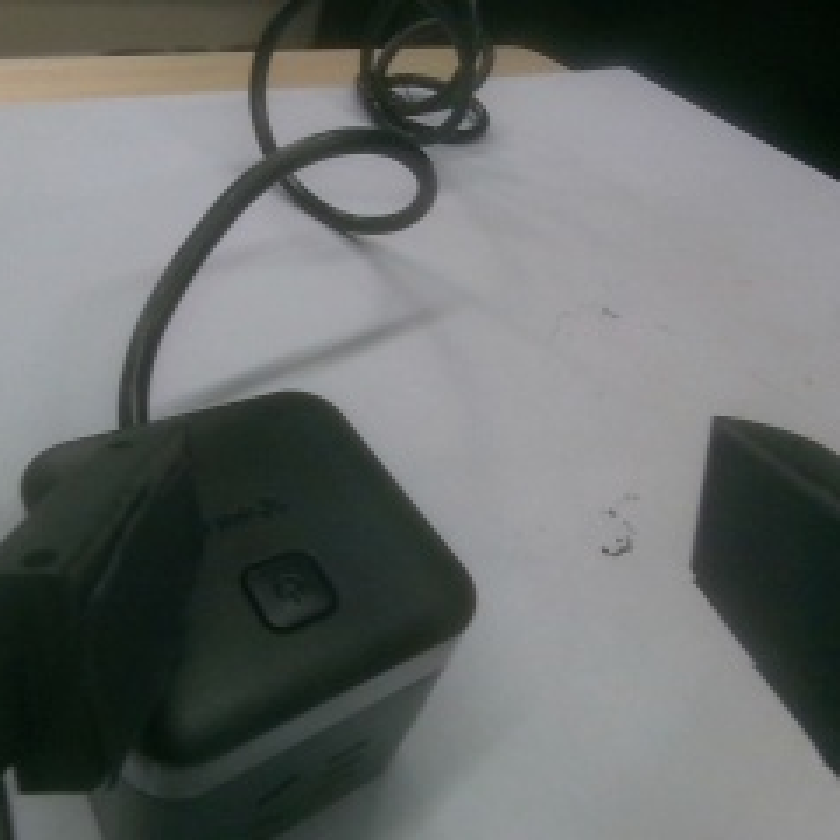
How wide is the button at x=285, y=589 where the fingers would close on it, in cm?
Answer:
1.1 centimetres
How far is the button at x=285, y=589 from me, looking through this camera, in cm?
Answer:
11.4 centimetres
